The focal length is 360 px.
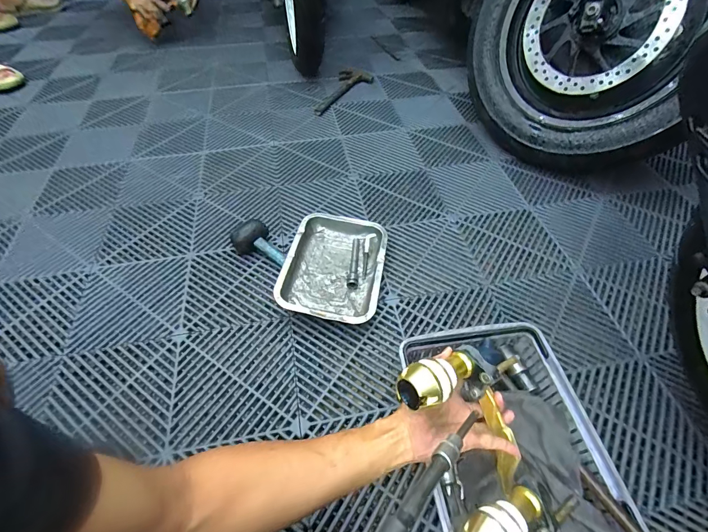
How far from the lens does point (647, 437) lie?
1.795 feet

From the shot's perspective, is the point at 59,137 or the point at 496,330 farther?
the point at 59,137

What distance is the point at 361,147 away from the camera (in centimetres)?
104.7

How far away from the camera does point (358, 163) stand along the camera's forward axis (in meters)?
0.988

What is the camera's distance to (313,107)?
1.165 metres

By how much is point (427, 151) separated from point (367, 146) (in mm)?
173

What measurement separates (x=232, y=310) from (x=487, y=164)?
2.490ft

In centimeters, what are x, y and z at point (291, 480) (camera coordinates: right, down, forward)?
(-6.2, 21.2, 35.5)

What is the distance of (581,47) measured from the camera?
0.797 meters

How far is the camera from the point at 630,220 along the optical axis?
0.840 metres

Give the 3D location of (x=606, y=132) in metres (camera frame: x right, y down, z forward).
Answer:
(0.580, -0.306, 0.826)

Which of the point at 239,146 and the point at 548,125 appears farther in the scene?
the point at 239,146

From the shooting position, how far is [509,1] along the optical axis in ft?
2.913

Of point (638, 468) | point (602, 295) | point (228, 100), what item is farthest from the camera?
point (228, 100)

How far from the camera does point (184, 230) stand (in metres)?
0.826

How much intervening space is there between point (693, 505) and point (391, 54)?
1518 millimetres

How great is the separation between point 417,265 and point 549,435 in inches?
15.13

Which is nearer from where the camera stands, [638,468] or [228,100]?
[638,468]

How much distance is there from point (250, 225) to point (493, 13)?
2.644 ft

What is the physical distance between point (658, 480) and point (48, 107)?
1863mm

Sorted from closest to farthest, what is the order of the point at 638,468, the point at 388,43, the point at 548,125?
the point at 638,468 → the point at 548,125 → the point at 388,43

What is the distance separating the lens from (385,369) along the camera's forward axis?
61.7 cm

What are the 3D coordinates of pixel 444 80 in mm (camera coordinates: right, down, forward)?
(335, -685, 1332)
